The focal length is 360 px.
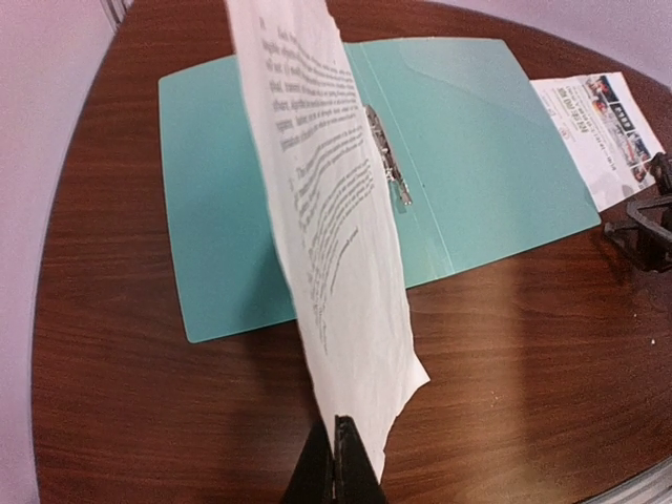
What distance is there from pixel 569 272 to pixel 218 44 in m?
0.505

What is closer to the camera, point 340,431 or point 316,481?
point 316,481

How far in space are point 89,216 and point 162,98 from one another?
158 mm

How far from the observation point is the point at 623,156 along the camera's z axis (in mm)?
412

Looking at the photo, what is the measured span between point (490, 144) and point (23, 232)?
1.732 ft

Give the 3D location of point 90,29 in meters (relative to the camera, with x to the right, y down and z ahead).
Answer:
(-0.343, -0.306, 0.360)

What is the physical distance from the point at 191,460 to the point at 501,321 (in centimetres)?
31.9

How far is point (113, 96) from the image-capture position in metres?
0.356

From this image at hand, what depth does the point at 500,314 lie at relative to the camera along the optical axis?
1.061ft

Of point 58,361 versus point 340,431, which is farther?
point 58,361

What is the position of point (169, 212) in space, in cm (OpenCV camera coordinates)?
(-15.8, -3.2, 32.0)

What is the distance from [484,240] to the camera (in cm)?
34.2

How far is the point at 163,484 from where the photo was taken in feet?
0.814

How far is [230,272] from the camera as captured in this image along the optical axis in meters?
0.310

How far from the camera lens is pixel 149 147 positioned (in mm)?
339

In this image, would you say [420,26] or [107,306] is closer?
[107,306]

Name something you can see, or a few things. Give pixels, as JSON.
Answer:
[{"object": "plain white text sheet", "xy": [336, 210]}]

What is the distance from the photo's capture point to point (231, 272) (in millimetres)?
310
